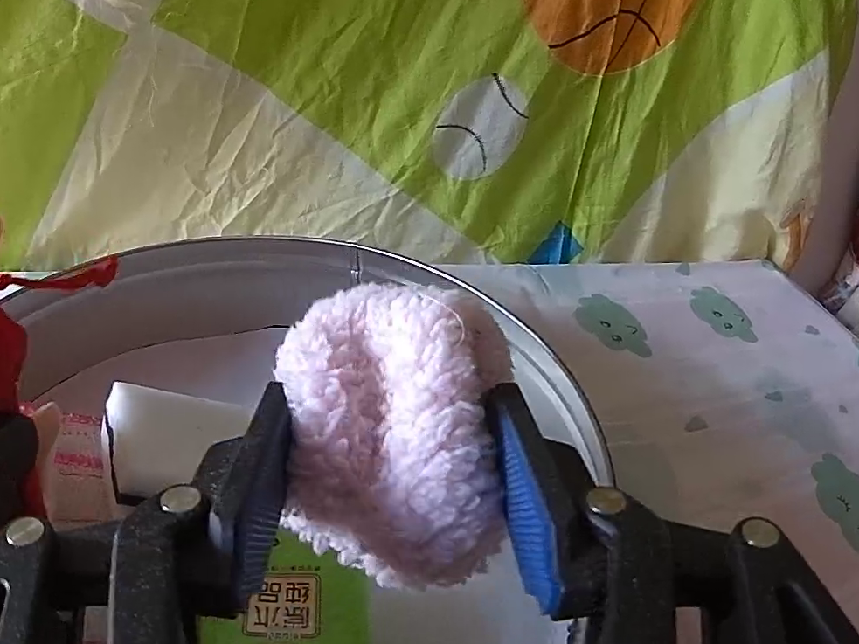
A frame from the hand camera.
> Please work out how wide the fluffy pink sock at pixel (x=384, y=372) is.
4.1 centimetres
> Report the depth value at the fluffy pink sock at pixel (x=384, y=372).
11.8 centimetres
